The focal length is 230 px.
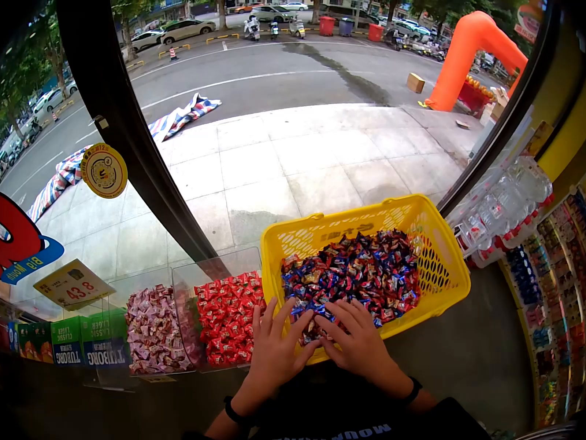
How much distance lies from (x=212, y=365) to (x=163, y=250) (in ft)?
5.176

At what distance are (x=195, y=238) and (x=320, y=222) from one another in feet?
1.166

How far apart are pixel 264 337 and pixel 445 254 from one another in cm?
49.8

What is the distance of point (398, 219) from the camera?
2.014 feet

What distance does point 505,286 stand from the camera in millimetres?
1747

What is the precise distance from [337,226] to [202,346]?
51.2 centimetres

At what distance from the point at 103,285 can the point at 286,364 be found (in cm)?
63.7

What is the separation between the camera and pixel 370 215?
55.7 centimetres

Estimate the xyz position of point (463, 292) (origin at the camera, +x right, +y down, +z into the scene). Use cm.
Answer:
(41.8, 17.5, 41.1)

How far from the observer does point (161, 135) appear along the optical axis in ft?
10.535

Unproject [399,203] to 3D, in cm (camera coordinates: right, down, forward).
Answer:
(28.4, -4.5, 55.4)

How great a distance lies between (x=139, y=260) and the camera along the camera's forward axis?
64.00 inches

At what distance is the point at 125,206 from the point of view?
198.4cm

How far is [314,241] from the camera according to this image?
1.929 feet

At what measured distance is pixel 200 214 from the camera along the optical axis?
1.976 metres

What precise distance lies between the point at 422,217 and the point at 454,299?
0.253 meters

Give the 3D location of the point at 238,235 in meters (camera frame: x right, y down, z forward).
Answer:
(-0.456, 0.129, 1.843)

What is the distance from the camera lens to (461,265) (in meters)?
0.445
